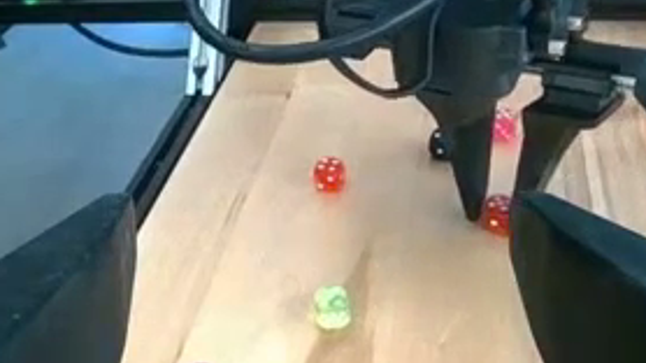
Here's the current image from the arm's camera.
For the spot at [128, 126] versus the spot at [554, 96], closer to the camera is the spot at [554, 96].
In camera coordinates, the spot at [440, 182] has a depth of 40.8cm.
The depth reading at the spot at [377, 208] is 39.6cm.
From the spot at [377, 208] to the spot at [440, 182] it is 3.8cm.
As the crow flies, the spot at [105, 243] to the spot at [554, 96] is 27.5cm.
